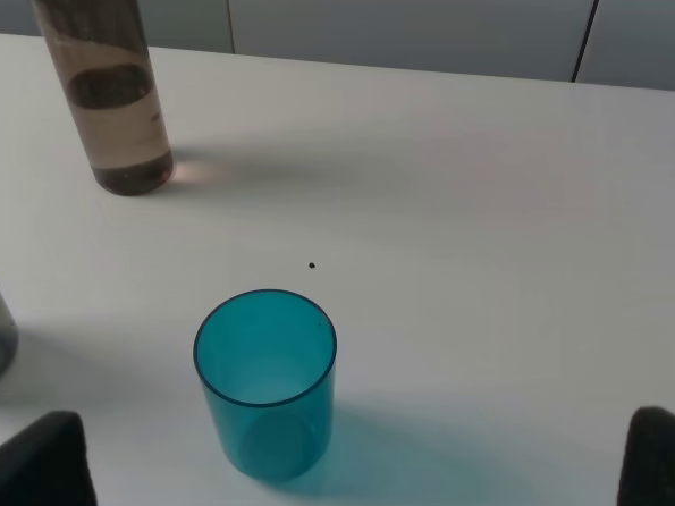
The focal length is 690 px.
Answer this for the image: pixel column 362, row 177 closer to the camera than pixel column 256, row 352?
No.
Is there a teal cup in this image?
Yes.
